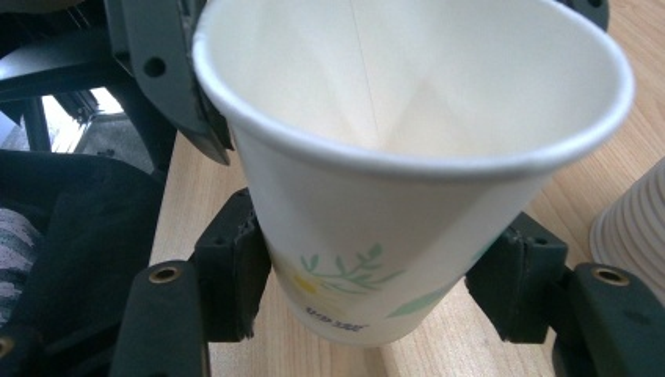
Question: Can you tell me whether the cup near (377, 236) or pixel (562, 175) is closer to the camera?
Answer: cup near (377, 236)

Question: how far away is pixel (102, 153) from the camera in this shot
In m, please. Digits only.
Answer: 1.160

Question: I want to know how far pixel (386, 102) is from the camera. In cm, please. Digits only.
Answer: 8.6

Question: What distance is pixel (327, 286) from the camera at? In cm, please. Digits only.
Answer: 6.2

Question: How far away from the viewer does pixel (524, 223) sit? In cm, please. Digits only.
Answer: 7.6

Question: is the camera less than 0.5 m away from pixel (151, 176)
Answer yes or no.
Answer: yes

